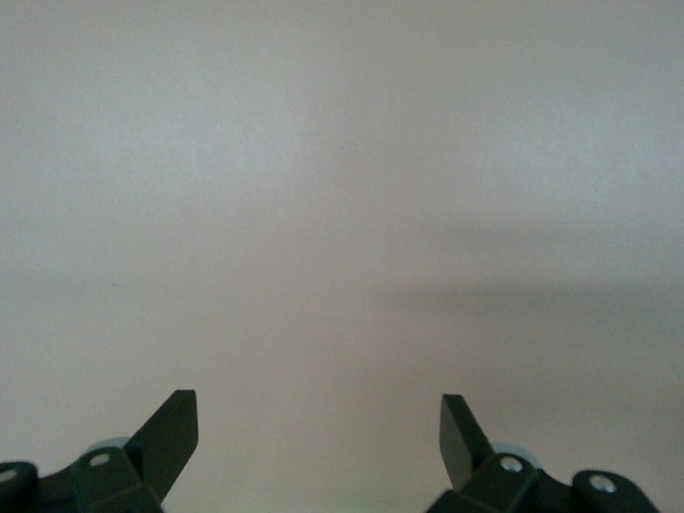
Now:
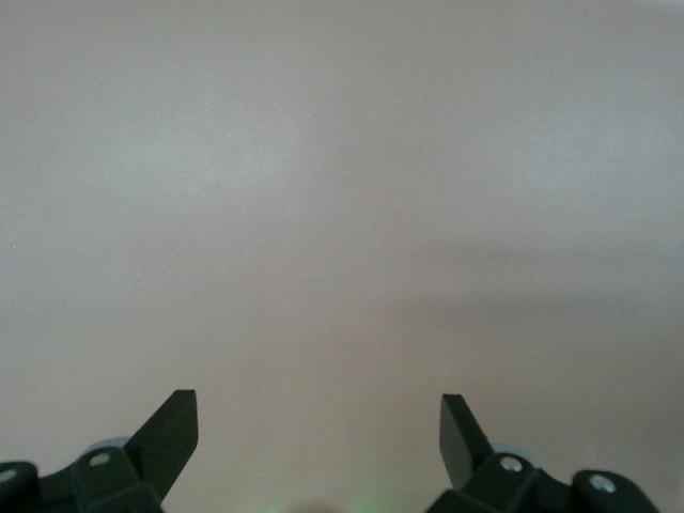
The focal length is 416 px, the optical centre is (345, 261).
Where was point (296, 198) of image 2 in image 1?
[290, 200]
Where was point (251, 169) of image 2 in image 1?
[241, 167]
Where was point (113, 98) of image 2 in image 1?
[88, 82]
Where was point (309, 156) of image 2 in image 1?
[305, 155]
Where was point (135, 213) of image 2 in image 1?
[112, 210]
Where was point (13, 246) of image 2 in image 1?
out of view
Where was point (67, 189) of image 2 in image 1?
[37, 182]
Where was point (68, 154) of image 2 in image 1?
[38, 142]
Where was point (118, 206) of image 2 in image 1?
[93, 203]
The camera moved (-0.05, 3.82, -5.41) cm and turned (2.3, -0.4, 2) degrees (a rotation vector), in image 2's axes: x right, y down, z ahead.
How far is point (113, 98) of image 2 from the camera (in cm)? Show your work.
Same point in image 1: (88, 82)
Lens distortion: small
Without the rotation = (88, 82) rotated by (-2.3, 0.4, -2) degrees = (90, 111)
Disparity in x = 90 - 113 = -23 px
Pixels from centre = 90 - 345 = -255 px
Depth = (focal length × move right - pixels from centre × move ahead) / disparity = (416 × (-0.05) - (-255) × (-5.41)) / (-23) = (-20.8 - 1379.55) / (-23) = -1400.35 / (-23) = 60.9 cm
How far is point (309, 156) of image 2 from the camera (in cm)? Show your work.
Same point in image 1: (305, 155)
Lens distortion: small
Without the rotation = (305, 155) rotated by (-2.3, 0.4, -2) degrees = (305, 174)
Disparity in y = 174 - 156 = 18 px
Pixels from centre = 174 - 261 = -87 px
Depth = (focal length × move down - pixels from centre × move ahead) / disparity = (416 × 3.82 - (-87) × (-5.41)) / 18 = (1589.12 - 470.67) / 18 = 1118.45 / 18 = 62.1 cm
